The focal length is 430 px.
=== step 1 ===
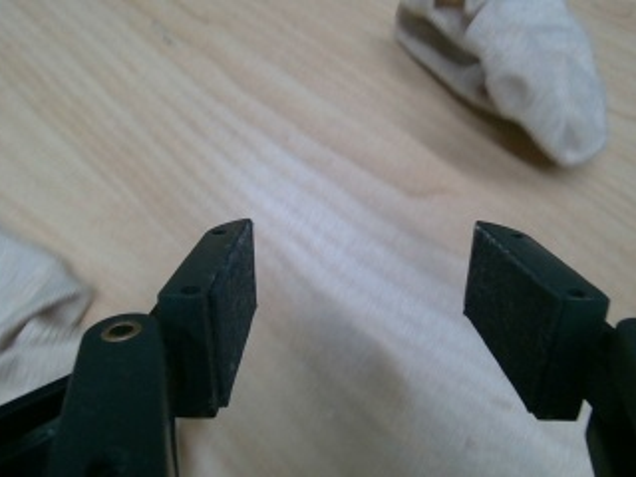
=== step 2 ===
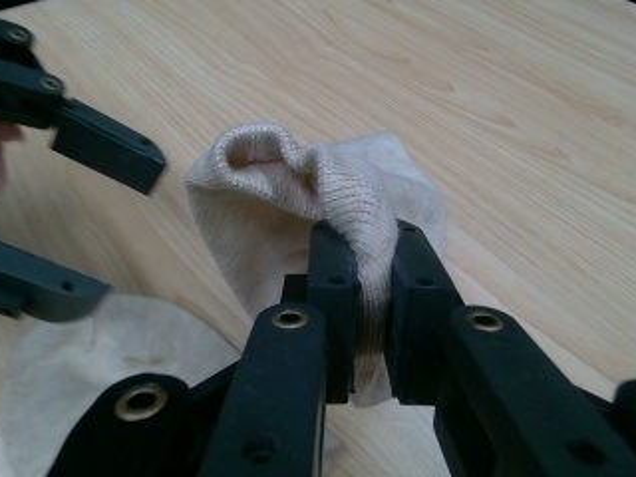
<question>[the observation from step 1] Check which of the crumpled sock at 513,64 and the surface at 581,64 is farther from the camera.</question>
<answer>surface at 581,64</answer>
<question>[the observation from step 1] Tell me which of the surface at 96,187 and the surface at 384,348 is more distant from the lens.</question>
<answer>surface at 96,187</answer>
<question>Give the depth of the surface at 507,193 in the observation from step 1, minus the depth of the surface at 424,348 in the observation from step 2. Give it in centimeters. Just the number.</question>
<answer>8.5</answer>
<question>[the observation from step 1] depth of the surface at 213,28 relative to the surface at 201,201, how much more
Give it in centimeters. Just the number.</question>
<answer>4.1</answer>
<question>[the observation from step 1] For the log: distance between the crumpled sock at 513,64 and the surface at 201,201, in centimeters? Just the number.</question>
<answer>11.7</answer>
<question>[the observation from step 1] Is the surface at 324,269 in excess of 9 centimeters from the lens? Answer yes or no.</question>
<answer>yes</answer>
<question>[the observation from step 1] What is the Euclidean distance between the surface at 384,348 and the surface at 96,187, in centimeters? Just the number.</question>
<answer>11.4</answer>
